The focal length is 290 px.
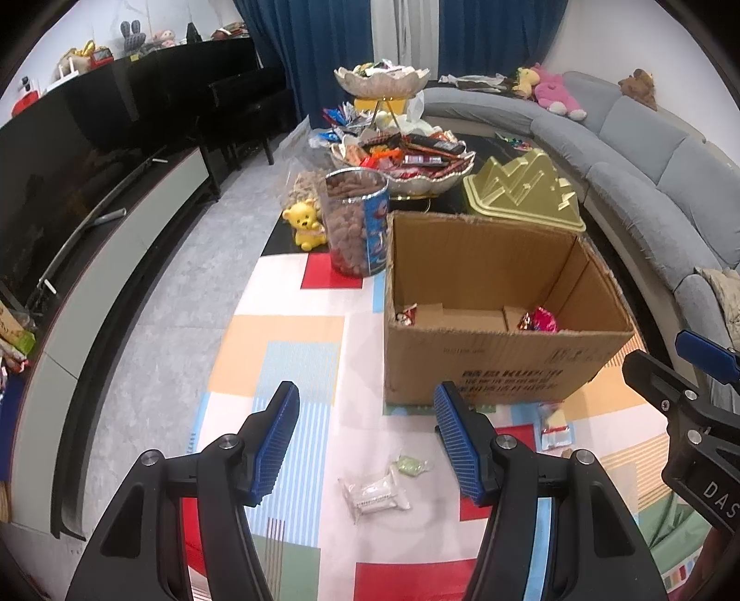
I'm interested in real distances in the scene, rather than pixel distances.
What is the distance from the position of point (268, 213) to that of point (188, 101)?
0.881 metres

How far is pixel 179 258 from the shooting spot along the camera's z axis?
3.952ft

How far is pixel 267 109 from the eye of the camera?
5.004 feet

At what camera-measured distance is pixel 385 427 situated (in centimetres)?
30.3

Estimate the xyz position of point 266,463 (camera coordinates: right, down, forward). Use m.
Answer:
(-0.030, 0.044, 0.073)

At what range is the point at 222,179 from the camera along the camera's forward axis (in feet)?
5.550

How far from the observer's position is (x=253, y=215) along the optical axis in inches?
53.38

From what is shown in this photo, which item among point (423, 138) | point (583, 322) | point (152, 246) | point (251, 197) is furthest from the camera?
point (251, 197)

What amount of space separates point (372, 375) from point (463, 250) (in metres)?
0.184

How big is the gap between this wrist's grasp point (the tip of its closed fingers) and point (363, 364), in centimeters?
22.4

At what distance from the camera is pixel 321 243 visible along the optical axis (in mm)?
494

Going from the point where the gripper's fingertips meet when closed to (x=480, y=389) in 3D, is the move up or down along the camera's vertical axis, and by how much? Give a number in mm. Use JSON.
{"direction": "down", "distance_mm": 41}

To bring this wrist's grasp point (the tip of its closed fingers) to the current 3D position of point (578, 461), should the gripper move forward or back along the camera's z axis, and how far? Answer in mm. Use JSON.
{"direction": "back", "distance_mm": 72}

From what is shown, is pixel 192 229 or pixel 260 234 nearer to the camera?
pixel 260 234

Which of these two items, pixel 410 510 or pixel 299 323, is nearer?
pixel 410 510

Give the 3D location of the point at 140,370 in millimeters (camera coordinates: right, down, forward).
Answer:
(-876, 215, 832)

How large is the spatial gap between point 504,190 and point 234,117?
1892 millimetres

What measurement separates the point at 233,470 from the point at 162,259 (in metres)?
1.535

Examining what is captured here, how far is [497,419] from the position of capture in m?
0.295

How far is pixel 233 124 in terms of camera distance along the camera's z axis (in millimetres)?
1470

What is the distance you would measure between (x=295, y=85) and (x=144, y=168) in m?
1.533

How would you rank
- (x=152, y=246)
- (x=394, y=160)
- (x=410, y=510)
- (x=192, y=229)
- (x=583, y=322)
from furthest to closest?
(x=192, y=229)
(x=152, y=246)
(x=394, y=160)
(x=583, y=322)
(x=410, y=510)

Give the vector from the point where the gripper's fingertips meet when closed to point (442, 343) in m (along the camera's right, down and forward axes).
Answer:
(0.055, -0.014, 0.069)

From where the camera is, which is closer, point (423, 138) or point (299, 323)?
point (299, 323)

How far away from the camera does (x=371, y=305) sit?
0.409 metres

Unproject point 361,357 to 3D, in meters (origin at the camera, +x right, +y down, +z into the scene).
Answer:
(-0.007, 0.054, 0.359)

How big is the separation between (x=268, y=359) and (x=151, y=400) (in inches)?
30.68
